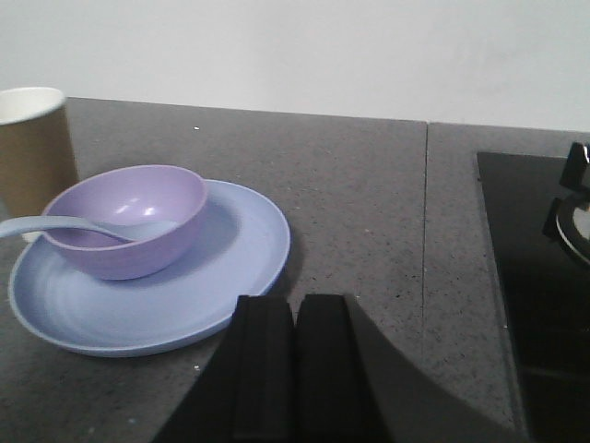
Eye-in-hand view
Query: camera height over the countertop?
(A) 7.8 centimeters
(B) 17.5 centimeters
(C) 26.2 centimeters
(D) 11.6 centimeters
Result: C
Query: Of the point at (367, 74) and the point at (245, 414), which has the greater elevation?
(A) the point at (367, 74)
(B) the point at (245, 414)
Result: B
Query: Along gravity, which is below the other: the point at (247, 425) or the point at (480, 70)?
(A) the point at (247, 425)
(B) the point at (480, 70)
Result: B
